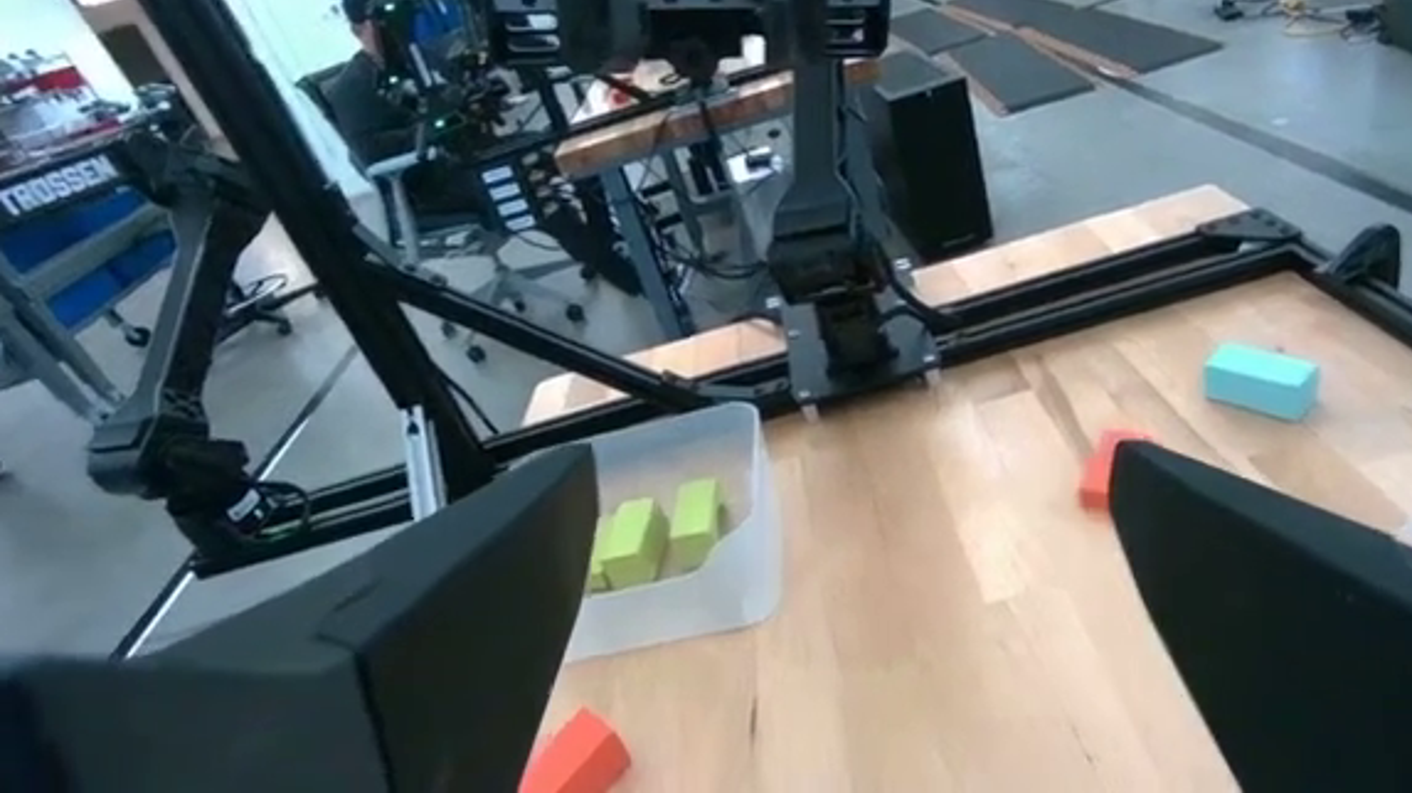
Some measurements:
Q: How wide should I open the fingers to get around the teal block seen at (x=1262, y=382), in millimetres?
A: 41 millimetres
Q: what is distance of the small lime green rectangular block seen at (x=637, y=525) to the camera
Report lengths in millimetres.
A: 554 millimetres
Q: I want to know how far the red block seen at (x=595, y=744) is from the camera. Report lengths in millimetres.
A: 418 millimetres
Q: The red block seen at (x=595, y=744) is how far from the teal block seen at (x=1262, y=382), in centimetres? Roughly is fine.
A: 46 centimetres
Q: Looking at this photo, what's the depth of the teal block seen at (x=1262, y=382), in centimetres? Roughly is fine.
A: 51 centimetres
